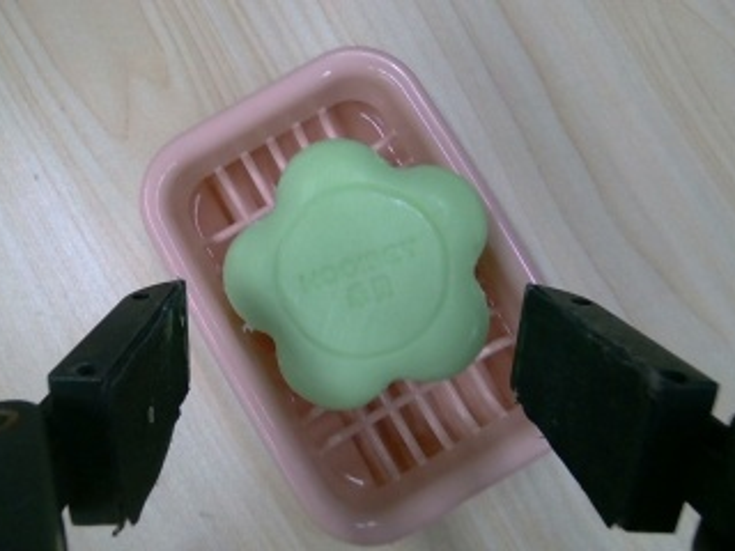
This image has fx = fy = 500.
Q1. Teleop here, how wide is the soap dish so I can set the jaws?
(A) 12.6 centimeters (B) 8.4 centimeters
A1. (B)

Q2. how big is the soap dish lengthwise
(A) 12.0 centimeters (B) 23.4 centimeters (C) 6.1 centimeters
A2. (A)

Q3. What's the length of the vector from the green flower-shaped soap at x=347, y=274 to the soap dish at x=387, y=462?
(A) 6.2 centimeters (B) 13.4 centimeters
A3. (A)

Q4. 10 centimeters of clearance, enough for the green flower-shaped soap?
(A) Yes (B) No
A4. (A)

